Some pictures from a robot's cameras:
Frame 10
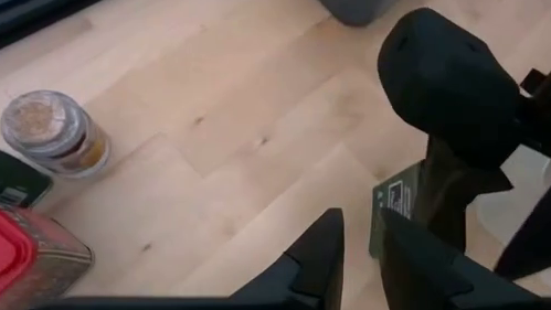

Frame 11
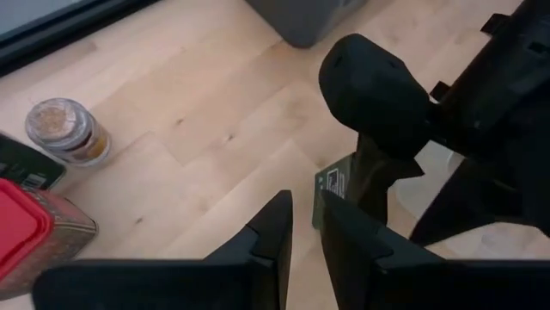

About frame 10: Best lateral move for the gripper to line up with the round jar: left.
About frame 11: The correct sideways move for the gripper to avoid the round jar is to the right.
